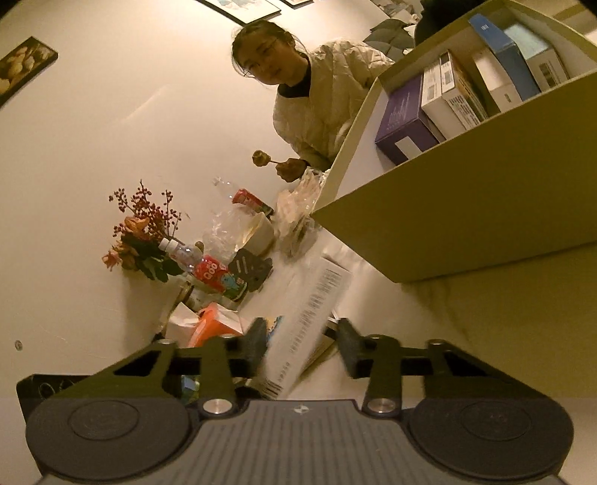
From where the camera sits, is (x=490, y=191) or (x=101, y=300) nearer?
(x=490, y=191)

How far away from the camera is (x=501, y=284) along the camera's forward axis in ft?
0.55

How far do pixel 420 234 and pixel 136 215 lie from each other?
0.71 metres

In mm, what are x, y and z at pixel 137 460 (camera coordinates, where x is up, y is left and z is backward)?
(-37, 28, -31)

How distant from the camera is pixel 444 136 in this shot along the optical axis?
0.882 feet

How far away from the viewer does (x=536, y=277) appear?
0.14 metres

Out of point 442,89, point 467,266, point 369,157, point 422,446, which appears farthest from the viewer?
point 369,157

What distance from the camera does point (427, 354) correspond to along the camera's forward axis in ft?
0.25

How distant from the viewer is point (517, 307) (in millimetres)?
145

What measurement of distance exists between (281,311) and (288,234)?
144 millimetres

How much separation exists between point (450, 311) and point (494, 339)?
0.05 metres

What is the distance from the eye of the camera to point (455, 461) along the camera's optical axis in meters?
0.03

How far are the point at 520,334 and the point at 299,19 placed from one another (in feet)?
7.23

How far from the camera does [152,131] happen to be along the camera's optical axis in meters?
0.84

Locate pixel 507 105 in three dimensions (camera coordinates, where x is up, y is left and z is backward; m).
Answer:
(0.138, -0.202, -0.192)

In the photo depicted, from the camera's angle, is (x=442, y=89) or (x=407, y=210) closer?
(x=407, y=210)

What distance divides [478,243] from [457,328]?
0.07m

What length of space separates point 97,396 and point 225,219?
688mm

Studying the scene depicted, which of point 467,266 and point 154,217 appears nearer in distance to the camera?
point 467,266

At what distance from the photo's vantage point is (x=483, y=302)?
0.17 meters

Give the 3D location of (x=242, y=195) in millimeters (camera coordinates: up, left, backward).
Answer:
(134, 159, -778)

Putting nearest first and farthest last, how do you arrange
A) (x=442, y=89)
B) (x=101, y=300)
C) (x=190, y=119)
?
1. (x=442, y=89)
2. (x=101, y=300)
3. (x=190, y=119)

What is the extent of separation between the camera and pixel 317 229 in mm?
490
